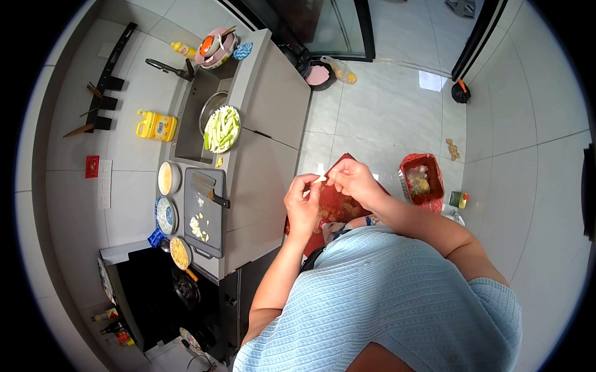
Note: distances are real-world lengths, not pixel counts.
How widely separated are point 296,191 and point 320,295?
0.192 meters

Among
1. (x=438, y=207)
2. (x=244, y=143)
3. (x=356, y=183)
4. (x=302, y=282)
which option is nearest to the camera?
(x=302, y=282)

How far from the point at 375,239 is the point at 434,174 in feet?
2.698

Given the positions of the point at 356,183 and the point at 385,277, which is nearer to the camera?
the point at 385,277

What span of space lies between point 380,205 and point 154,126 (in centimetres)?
107.3

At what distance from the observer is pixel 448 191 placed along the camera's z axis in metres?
1.075

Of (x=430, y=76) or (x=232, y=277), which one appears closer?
(x=232, y=277)

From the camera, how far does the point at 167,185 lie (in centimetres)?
78.9

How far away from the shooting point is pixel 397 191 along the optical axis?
1.279 m

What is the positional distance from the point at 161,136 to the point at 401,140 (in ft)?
4.976

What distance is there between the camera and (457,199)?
0.945 meters

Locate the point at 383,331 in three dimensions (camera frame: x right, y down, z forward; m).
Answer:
(0.088, 0.160, 0.161)

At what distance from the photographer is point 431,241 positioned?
0.285 metres

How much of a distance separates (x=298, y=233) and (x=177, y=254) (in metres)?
0.813

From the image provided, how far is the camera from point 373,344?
0.506 ft

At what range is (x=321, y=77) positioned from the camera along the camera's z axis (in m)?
1.289

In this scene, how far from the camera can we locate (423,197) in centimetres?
91.4

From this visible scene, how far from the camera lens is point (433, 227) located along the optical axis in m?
0.291

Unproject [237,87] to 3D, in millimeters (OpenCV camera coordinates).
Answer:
(-302, -457, 696)

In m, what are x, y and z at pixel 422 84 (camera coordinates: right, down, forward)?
(0.889, -0.832, 1.098)

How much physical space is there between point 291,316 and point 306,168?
128.0 centimetres

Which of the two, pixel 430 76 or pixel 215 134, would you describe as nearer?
pixel 215 134

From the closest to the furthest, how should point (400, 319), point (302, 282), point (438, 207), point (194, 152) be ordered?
point (400, 319) → point (302, 282) → point (438, 207) → point (194, 152)
